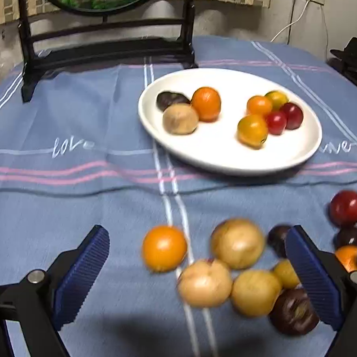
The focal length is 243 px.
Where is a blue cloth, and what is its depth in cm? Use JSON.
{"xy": [39, 206], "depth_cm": 21.0}
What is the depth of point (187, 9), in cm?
42.3
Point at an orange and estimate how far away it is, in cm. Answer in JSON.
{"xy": [165, 249], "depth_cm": 17.4}
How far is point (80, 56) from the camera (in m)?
0.424
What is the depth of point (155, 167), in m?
0.269
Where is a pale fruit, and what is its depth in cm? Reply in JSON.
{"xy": [205, 283], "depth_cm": 15.6}
